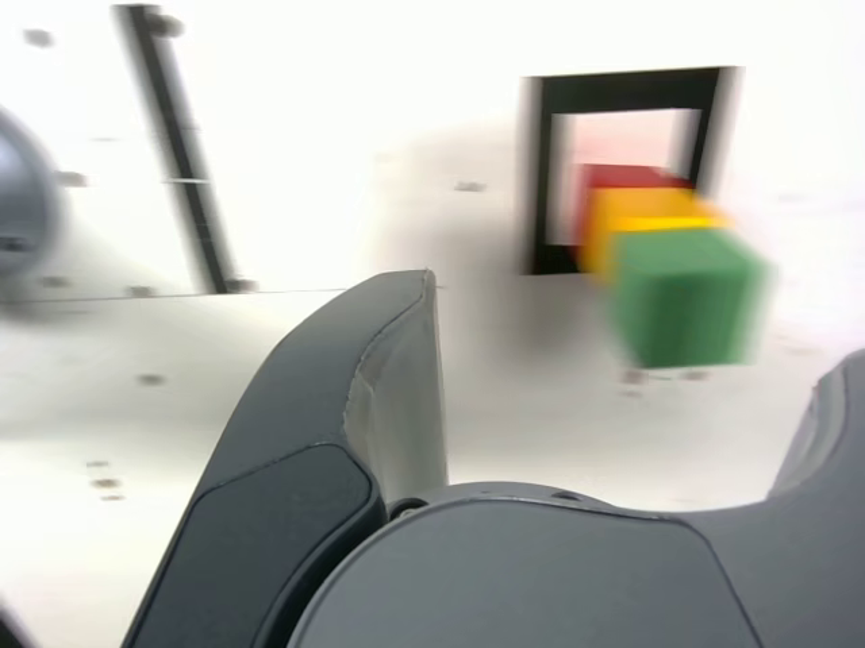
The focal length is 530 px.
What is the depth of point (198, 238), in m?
0.299
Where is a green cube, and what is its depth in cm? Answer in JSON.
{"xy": [685, 284], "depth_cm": 18.7}
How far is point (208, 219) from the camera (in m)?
0.293
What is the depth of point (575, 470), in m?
0.388
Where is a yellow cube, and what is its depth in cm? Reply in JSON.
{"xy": [656, 208], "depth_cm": 22.4}
